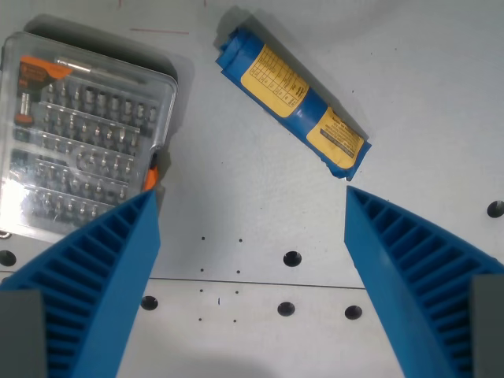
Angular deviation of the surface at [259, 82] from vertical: 73 deg
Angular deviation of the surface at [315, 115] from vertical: 80 deg
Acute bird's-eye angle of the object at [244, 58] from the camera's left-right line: 42 deg
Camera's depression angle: 67 deg
